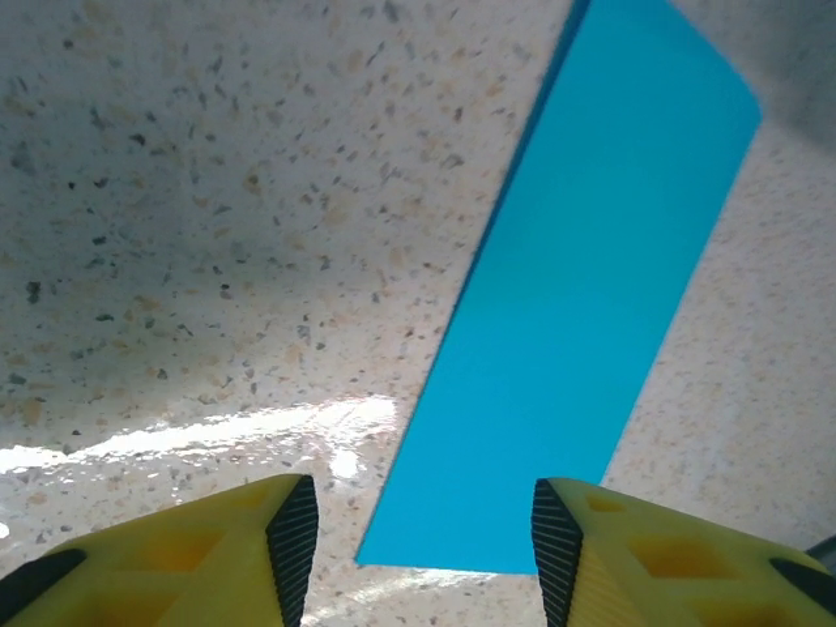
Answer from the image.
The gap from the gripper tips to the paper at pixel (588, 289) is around 11.0 cm.
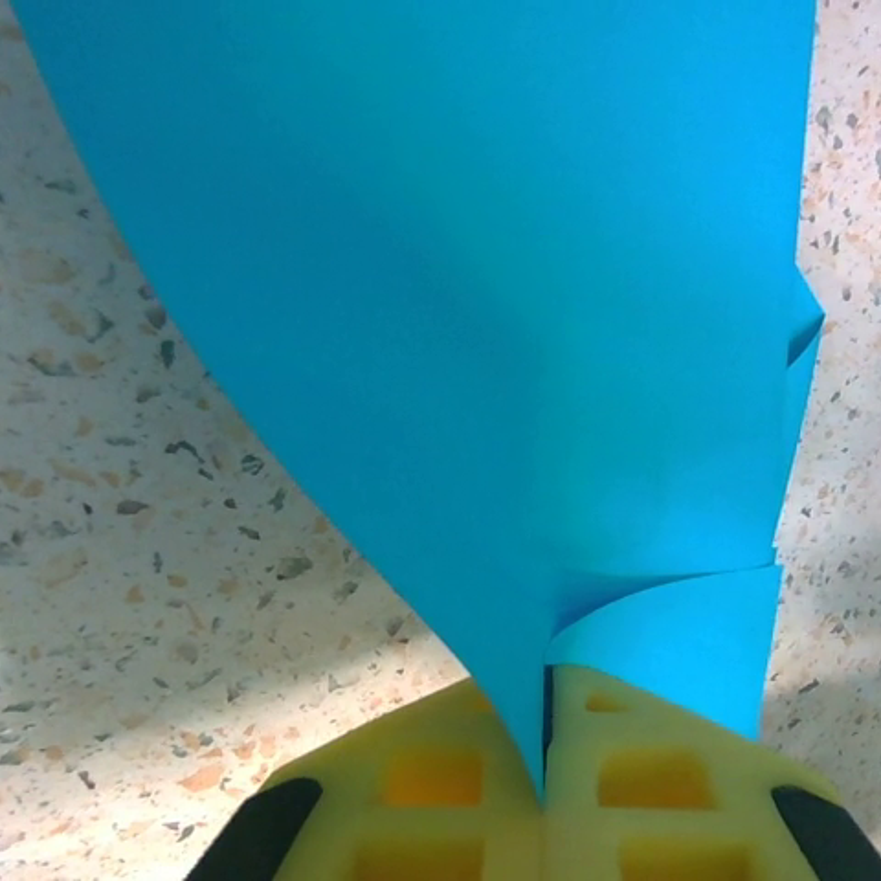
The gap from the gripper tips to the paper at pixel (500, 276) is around 5.6 cm.
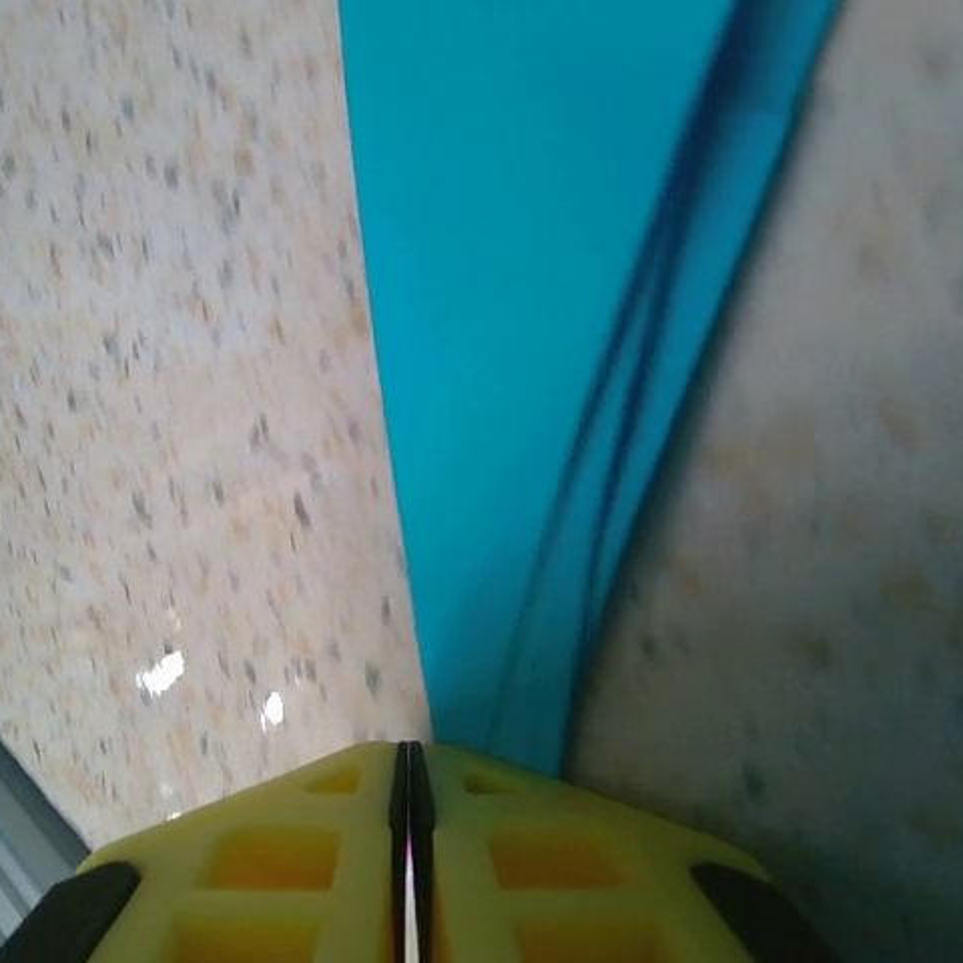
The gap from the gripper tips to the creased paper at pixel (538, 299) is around 5.7 cm.
